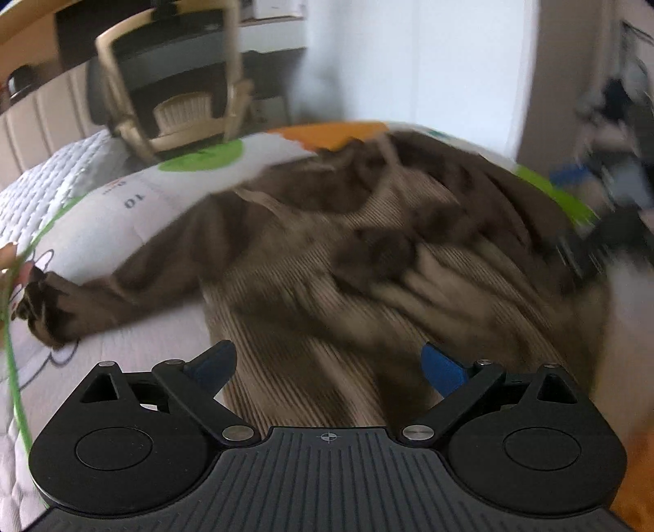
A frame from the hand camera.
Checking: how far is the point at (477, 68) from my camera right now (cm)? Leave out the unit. 59.4
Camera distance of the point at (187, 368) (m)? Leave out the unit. 0.095
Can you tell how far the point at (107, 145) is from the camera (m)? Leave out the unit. 0.725
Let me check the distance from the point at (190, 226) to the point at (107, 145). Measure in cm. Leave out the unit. 79.3
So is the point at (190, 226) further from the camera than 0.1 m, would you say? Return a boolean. true
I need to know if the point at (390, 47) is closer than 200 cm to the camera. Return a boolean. true
